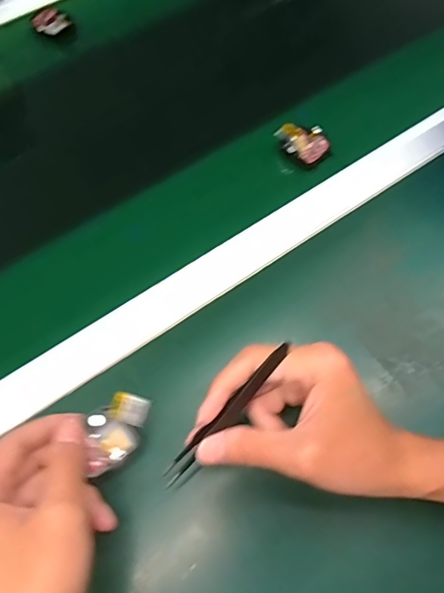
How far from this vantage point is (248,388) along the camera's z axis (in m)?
0.268

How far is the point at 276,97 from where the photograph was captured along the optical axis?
129.4 centimetres

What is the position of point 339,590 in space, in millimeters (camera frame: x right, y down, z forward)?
(98, 243, 359)

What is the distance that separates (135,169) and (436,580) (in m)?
0.824

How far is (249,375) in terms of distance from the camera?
10.47 inches

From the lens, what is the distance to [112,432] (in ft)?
1.027

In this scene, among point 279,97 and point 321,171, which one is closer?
point 321,171

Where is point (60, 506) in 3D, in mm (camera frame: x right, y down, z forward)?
(-88, 115, 246)

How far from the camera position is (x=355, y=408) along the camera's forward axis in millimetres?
255

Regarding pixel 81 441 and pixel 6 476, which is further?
pixel 81 441

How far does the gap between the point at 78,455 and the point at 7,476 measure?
43 mm

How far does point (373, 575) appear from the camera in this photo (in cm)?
36.0

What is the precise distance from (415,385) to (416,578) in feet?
0.523

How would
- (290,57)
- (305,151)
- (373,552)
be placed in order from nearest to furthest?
(373,552) < (305,151) < (290,57)

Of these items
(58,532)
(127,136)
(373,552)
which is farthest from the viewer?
(127,136)

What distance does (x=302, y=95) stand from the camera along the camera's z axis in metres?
1.332

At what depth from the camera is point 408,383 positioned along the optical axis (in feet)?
1.156

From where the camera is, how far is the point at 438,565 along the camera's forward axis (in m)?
0.352

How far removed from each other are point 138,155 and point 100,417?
0.704m

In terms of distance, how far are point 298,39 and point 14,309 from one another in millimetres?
1031

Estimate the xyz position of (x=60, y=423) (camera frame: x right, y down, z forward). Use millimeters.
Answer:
(-106, 84, 296)

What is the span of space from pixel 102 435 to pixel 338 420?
0.534 ft

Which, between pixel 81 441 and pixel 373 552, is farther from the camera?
pixel 373 552
